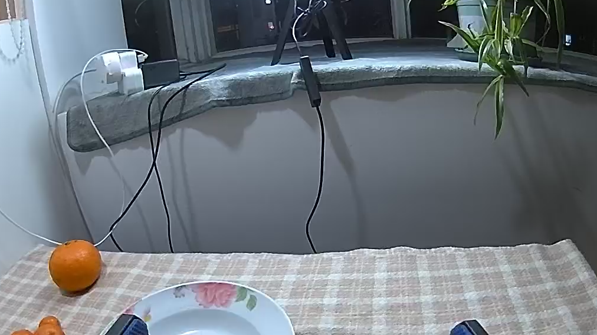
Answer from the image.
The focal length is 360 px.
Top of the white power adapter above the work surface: 26.4 cm
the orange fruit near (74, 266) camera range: 37.9 cm
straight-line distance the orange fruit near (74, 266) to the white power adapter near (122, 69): 32.5 cm
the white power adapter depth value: 50.5 cm
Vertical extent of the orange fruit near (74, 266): 5.2 cm
